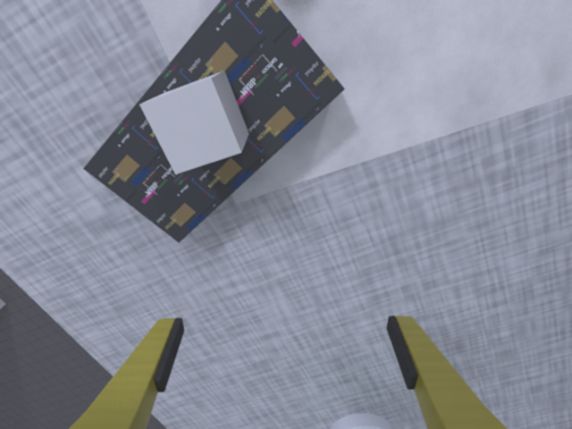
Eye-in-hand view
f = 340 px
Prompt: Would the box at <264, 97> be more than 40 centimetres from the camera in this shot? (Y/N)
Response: N

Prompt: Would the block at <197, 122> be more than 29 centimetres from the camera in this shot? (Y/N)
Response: N

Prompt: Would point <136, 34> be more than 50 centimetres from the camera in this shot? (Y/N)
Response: N

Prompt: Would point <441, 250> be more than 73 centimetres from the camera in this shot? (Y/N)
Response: N

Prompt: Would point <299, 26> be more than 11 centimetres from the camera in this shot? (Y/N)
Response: Y

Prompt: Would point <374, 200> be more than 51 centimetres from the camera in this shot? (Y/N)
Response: N

